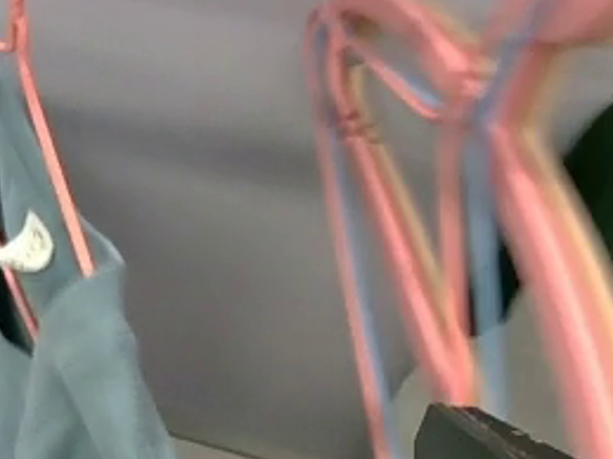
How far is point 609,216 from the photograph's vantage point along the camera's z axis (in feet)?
1.543

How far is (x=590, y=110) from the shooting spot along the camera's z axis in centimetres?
55.6

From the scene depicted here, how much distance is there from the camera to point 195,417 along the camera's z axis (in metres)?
0.759

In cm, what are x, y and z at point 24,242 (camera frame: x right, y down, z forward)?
(-11.9, 0.5, 38.2)

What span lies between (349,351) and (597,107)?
9.77 inches

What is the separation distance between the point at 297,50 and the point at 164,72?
85mm

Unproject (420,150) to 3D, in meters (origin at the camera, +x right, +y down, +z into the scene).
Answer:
(0.063, -0.044, 0.555)

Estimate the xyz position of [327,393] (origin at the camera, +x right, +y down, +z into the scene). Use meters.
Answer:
(0.015, 0.127, 0.728)

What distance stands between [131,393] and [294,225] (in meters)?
0.362

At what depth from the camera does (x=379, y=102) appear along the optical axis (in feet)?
1.801

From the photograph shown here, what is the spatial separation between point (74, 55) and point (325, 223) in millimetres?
198

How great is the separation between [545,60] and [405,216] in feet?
0.464

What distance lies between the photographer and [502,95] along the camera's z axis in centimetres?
33.3

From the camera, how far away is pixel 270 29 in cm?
56.1

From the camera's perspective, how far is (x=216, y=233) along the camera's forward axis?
0.653m

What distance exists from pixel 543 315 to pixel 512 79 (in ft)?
0.271

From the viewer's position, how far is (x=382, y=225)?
0.441m

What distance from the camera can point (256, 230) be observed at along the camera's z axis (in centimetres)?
64.8

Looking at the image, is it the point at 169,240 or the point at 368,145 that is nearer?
the point at 368,145
